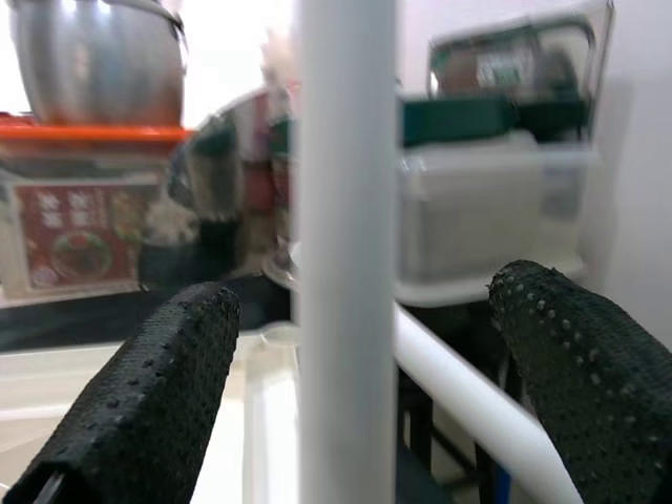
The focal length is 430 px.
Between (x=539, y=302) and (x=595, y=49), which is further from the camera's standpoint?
(x=595, y=49)

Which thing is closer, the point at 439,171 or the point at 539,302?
the point at 539,302

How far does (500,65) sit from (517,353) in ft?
2.158

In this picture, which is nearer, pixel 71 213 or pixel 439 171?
pixel 439 171

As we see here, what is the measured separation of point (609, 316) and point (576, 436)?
0.020 metres

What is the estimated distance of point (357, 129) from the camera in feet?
0.358

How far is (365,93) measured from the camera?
0.107 m

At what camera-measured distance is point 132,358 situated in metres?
0.065

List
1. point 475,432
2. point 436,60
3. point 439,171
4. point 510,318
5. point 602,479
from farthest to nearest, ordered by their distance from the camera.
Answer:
point 436,60 → point 439,171 → point 475,432 → point 510,318 → point 602,479

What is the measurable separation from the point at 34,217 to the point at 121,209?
141 millimetres

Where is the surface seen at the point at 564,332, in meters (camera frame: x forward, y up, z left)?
(0.072, -0.014, -0.038)

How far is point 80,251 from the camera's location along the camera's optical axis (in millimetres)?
793

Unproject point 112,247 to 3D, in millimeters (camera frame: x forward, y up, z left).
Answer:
(813, 7, 431)

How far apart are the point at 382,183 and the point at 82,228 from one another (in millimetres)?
832

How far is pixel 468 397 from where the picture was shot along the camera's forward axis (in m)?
0.271

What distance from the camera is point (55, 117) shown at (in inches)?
30.87

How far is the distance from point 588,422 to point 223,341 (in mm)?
67

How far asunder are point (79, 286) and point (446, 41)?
2.643 feet

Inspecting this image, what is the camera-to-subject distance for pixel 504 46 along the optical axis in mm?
634

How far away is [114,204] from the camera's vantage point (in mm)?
802

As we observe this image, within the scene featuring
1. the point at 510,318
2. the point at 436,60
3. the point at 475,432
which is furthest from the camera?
the point at 436,60

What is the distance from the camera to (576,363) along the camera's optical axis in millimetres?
68

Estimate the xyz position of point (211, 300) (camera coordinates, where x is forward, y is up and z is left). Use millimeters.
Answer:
(87, -10, 26)
